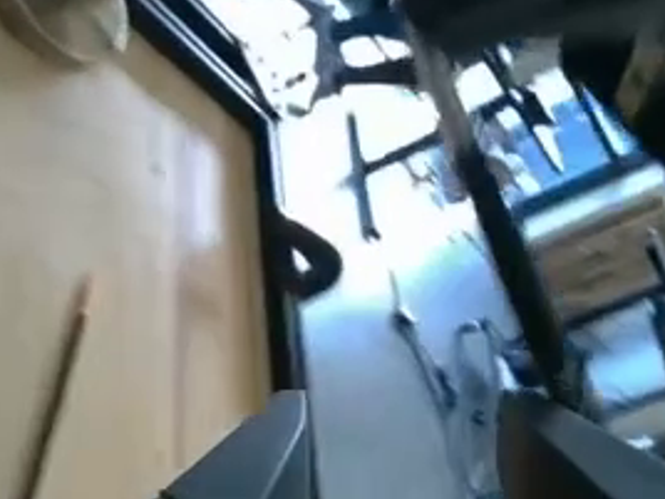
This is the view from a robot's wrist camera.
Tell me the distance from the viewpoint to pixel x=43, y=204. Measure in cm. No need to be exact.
42cm
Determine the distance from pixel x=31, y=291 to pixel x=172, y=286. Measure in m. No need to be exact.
0.11m
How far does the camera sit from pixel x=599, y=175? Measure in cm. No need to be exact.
561cm
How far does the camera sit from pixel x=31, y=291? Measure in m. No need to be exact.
0.39m
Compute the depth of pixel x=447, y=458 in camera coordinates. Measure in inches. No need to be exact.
122in
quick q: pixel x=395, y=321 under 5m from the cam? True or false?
true
